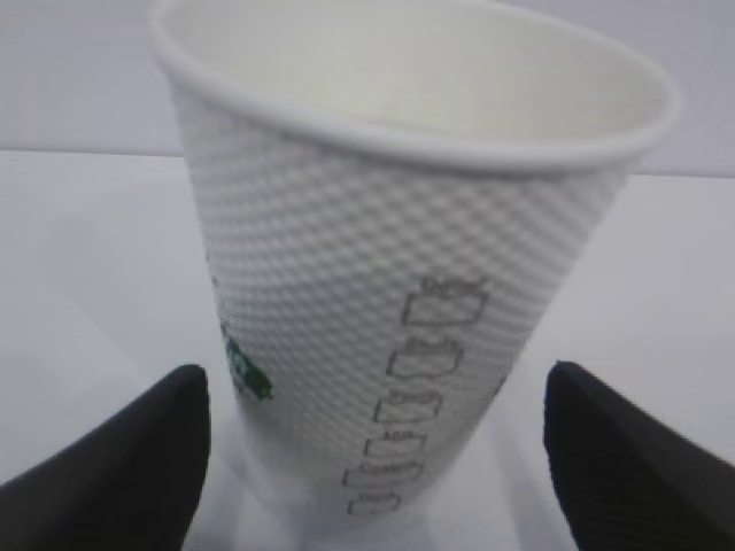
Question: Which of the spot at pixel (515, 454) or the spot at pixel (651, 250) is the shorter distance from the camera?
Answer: spot at pixel (515, 454)

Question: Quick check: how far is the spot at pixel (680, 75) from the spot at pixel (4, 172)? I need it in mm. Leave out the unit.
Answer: 378

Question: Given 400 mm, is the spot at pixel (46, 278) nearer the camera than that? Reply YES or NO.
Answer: YES.

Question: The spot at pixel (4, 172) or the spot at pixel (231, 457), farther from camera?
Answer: spot at pixel (4, 172)

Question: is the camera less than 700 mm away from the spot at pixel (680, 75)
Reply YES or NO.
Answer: YES.

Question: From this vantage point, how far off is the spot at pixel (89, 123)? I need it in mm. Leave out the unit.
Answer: 302

